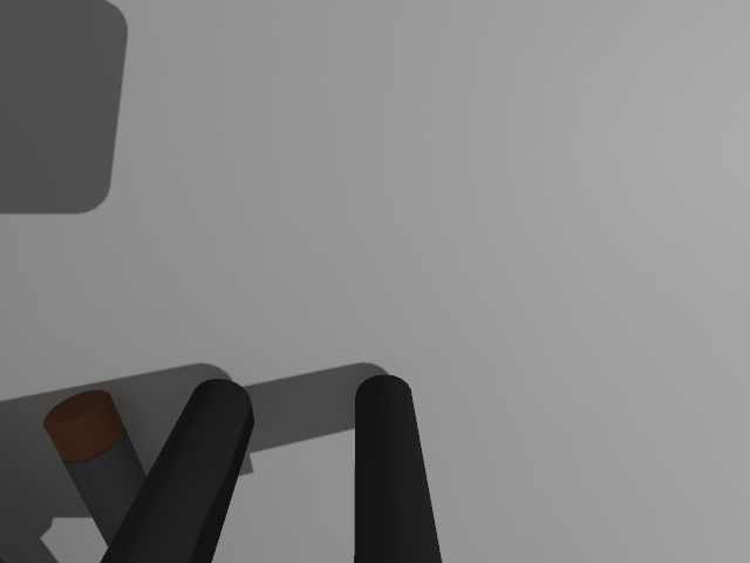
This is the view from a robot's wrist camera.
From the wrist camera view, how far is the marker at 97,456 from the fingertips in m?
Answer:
The gap is 0.051 metres.
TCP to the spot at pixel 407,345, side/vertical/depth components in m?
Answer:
0.026 metres to the right, 0.014 metres up and 0.005 metres forward to get there.
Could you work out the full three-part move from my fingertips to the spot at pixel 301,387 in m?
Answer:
Roughly 0.001 metres to the left, 0.001 metres up and 0.005 metres forward.
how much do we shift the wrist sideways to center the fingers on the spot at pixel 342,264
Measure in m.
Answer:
Approximately 0.010 metres to the right.
